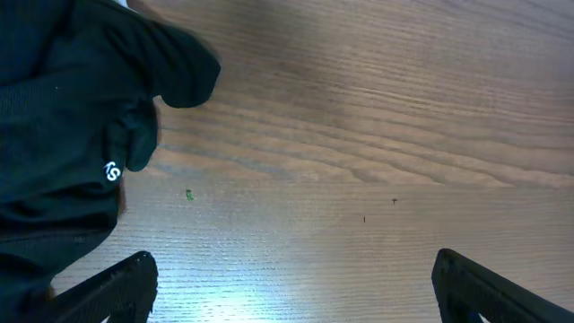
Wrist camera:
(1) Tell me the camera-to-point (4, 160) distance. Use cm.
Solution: 14.7
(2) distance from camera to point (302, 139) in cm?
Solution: 27.2
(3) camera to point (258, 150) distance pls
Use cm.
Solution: 26.1
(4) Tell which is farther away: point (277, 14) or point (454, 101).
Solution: point (454, 101)
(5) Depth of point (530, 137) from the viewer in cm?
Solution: 35.0
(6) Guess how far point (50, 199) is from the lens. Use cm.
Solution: 17.4
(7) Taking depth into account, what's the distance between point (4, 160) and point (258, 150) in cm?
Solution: 16.4
